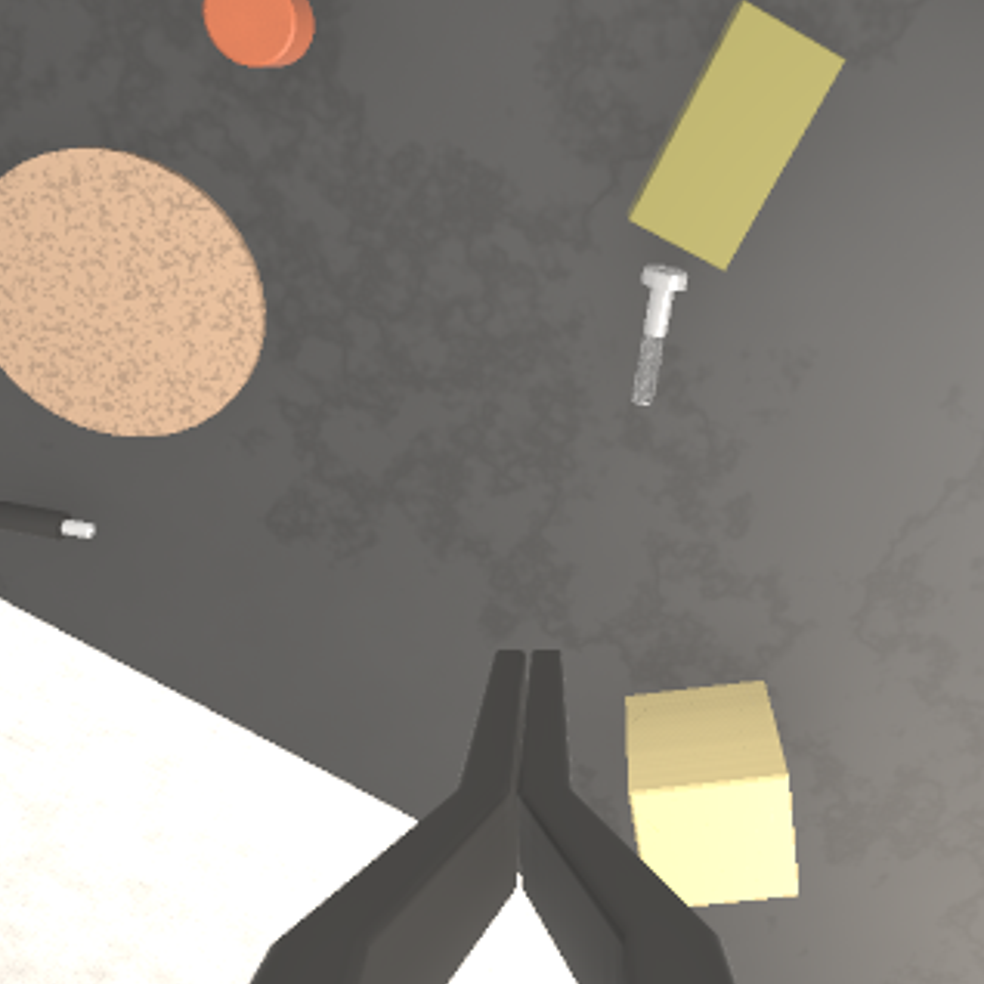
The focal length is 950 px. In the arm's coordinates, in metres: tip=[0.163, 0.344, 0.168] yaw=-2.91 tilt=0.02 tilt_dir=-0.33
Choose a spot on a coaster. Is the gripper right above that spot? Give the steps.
Coaster: at (112, 292)
Going straight down, the gripper lands at: (575, 319)
Gap right in the image ≈ -0.160 m
Gap up in the image ≈ 0.012 m
Image right, in the arm's axes = (cos(yaw), sin(yaw)) = (cos(-2.91), sin(-2.91)) = (-0.973, -0.230)
Image up, in the arm's axes = (-sin(yaw), cos(yaw)) = (0.230, -0.973)
Move = gap right · image right + gap up · image up = -0.160 · (-0.973, -0.230) + 0.012 · (0.230, -0.973) = (0.158, 0.025) m
Target = tip + move = (0.163, 0.344) + (0.158, 0.025) = (0.321, 0.369) m
Length of the move = √(0.158² + 0.025²) = 0.160 m
Lined up (within 0.02 m)? 0.160 ≥ 0.02, so no
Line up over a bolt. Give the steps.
Bolt: at (654, 326)
Going straight down, the gripper lands at: (575, 319)
Gap right in the image ≈ 0.028 m
Gap up in the image ≈ 0.001 m
Image right, in the arm's axes = (cos(yaw), sin(yaw)) = (cos(-2.91), sin(-2.91)) = (-0.973, -0.230)
Image up, in the arm's axes = (-sin(yaw), cos(yaw)) = (0.230, -0.973)
Move = gap right · image right + gap up · image up = 0.028 · (-0.973, -0.230) + 0.001 · (0.230, -0.973) = (-0.027, -0.007) m
Target = tip + move = (0.163, 0.344) + (-0.027, -0.007) = (0.136, 0.337) m
Length of the move = √((-0.027)² + (-0.007)²) = 0.028 m
Lined up before moving (within 0.02 m)? 0.028 ≥ 0.02, so no
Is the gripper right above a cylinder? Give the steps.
Cylinder: at (258, 17)
Going straight down, the gripper lands at: (575, 319)
Gap right in the image ≈ -0.091 m
Gap up in the image ≈ 0.098 m
Image right, in the arm's axes = (cos(yaw), sin(yaw)) = (cos(-2.91), sin(-2.91)) = (-0.973, -0.230)
Image up, in the arm's axes = (-sin(yaw), cos(yaw)) = (0.230, -0.973)
Move = gap right · image right + gap up · image up = -0.091 · (-0.973, -0.230) + 0.098 · (0.230, -0.973) = (0.111, -0.074) m
Target = tip + move = (0.163, 0.344) + (0.111, -0.074) = (0.274, 0.270) m
Length of the move = √(0.111² + (-0.074)²) = 0.133 m
Lined up (within 0.02 m)? 0.133 ≥ 0.02, so no
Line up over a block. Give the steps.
Block: at (734, 134)
Going straight down, the gripper lands at: (575, 319)
Gap right in the image ≈ 0.051 m
Gap up in the image ≈ 0.063 m
Image right, in the arm's axes = (cos(yaw), sin(yaw)) = (cos(-2.91), sin(-2.91)) = (-0.973, -0.230)
Image up, in the arm's axes = (-sin(yaw), cos(yaw)) = (0.230, -0.973)
Move = gap right · image right + gap up · image up = 0.051 · (-0.973, -0.230) + 0.063 · (0.230, -0.973) = (-0.035, -0.073) m
Target = tip + move = (0.163, 0.344) + (-0.035, -0.073) = (0.128, 0.271) m
Length of the move = √((-0.035)² + (-0.073)²) = 0.081 m
Lined up before moving (within 0.02 m)? 0.081 ≥ 0.02, so no
